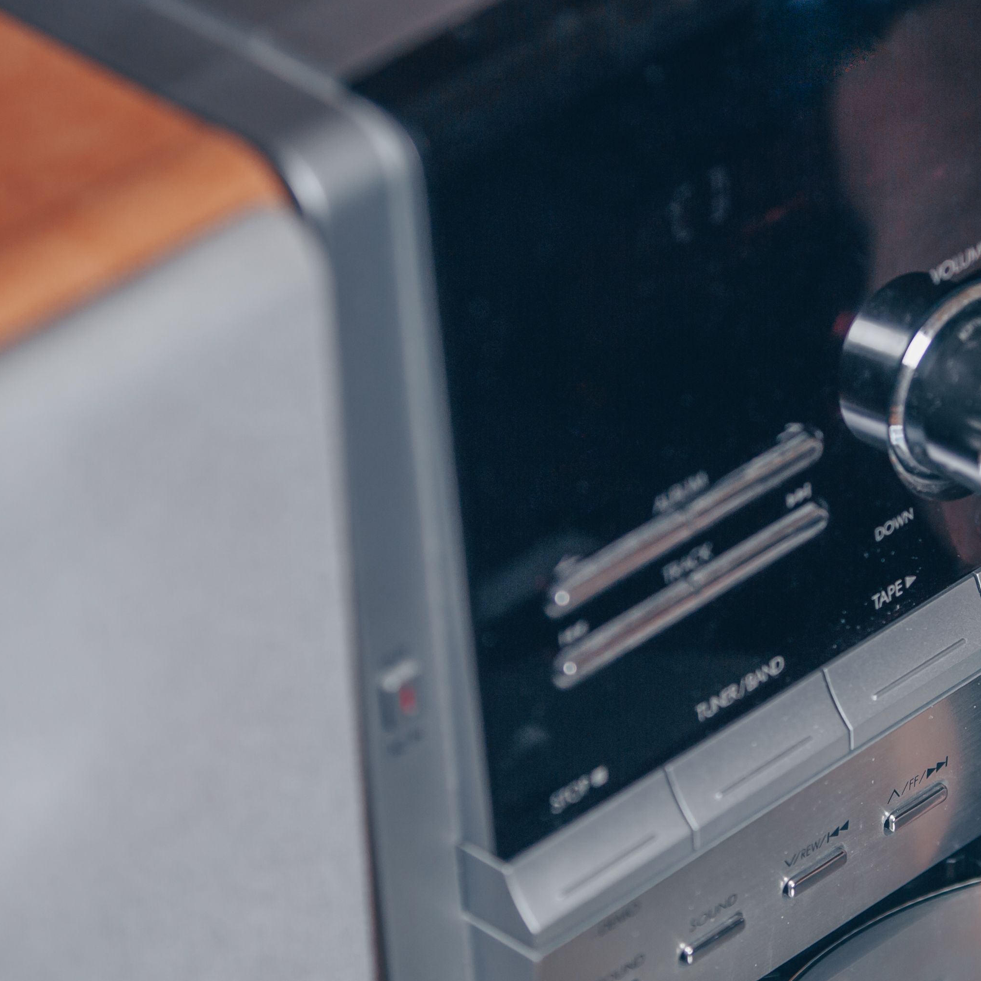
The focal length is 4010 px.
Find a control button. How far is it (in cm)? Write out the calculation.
Location: (681, 521)
Opposite edges: (545, 603), (821, 439)
Size in the image = sqrt((821 - 545)^2 + (603 - 439)^2) = 321 px
True size: about 4.8 cm
Distance = focal length * true size / size in the image = 4010 * 4.8 / 321 = 60.0 cm
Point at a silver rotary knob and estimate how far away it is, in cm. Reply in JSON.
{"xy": [972, 386], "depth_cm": 61.5}
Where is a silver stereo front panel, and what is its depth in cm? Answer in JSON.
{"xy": [765, 755], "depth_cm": 62.5}
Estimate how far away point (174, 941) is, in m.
0.56
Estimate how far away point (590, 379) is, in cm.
57.7
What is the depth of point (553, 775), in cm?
59.7
